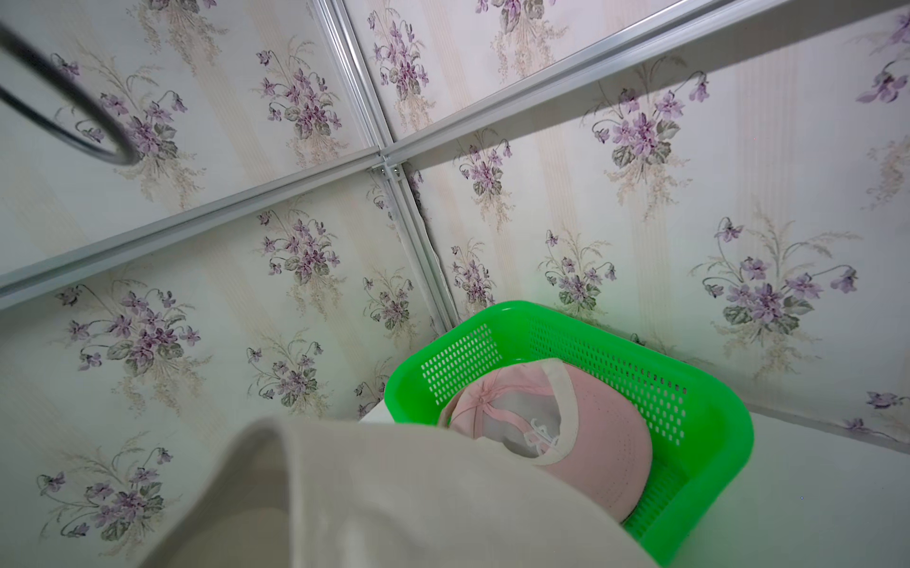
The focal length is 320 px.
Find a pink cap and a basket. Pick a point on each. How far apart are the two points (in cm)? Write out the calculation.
Pink cap: at (557, 417), depth ≈ 40.7 cm
Basket: at (696, 417), depth ≈ 30.7 cm
Offset in the image plane ≈ 11.0 cm
Depth offset = 40.7 - 30.7 = 10.0 cm
Distance = sqrt(offset in the image plane^2 + depth offset^2) = sqrt(11.0^2 + 10.0^2) = 14.9 cm
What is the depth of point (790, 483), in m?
0.292
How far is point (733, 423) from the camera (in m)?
0.261
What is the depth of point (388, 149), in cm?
58.0
